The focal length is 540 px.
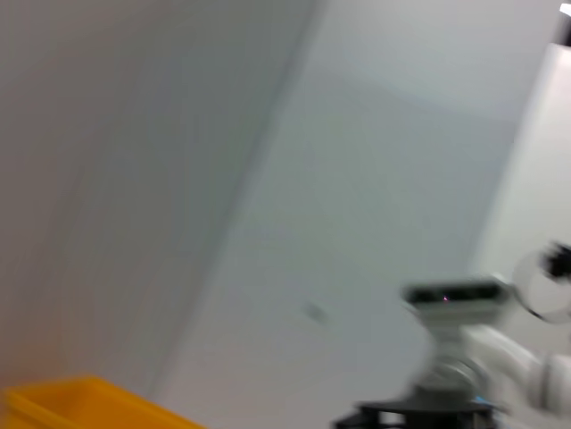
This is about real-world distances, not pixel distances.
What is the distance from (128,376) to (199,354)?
0.524ft

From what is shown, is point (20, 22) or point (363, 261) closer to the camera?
point (20, 22)

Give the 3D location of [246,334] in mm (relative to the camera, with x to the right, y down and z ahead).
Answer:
(-56, 201, 927)

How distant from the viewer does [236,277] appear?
3.121 feet

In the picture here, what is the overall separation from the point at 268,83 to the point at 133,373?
19.89 inches

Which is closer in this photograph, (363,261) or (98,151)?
(98,151)

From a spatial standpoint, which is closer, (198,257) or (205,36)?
(205,36)

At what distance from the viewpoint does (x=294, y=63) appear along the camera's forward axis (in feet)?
3.208

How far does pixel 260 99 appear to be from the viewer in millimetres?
901

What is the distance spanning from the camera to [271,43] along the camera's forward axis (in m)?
0.860

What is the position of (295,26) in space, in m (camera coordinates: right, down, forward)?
(0.027, -0.322, 0.924)

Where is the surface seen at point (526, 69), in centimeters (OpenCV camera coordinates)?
(39.9, -23.8, 88.5)

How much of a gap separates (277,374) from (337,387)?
0.329ft

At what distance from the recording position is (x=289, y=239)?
0.940m

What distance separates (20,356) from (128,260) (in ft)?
0.571

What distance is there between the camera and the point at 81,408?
625mm

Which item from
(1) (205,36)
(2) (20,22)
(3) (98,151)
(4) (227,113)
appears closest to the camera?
(2) (20,22)

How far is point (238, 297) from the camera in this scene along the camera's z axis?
0.943 meters

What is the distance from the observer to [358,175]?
92.7 cm

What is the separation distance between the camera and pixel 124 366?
2.575 ft

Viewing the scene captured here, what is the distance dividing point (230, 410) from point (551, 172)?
724mm

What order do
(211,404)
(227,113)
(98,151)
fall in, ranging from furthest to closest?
(211,404)
(227,113)
(98,151)

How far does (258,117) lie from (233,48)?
18.0 cm
